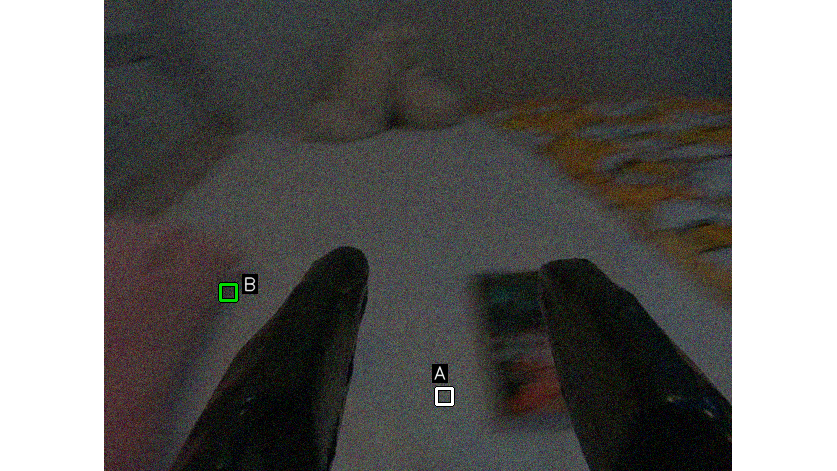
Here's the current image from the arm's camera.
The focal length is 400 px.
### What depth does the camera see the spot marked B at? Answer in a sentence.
The spot marked B appears at a camera distance of 51.4 centimetres.

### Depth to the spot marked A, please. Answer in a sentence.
In this image, the depth of the spot marked A is roughly 35.6 centimetres.

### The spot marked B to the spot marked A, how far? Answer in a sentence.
The real-world distance between the spot marked B and the spot marked A is approximately 31.7 centimetres.

